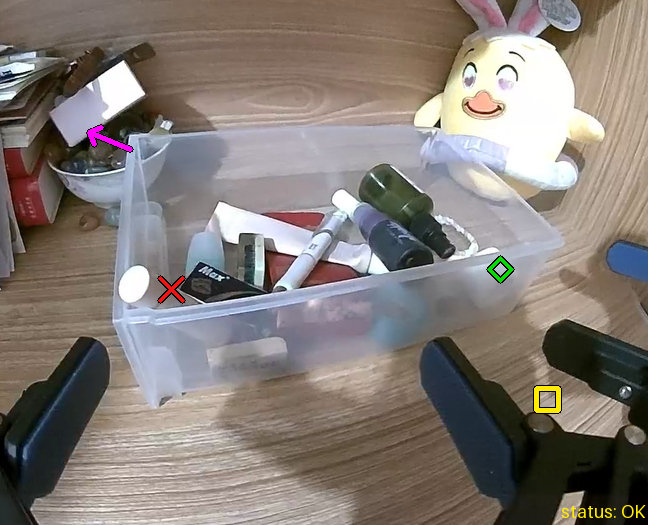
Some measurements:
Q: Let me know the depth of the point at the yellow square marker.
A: Maybe 216 millimetres.
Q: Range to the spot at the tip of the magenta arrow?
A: Close to 238 millimetres.
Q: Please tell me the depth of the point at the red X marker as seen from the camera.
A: About 149 millimetres.
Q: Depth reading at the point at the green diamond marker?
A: That's 207 millimetres.
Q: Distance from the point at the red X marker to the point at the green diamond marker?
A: Around 174 millimetres.
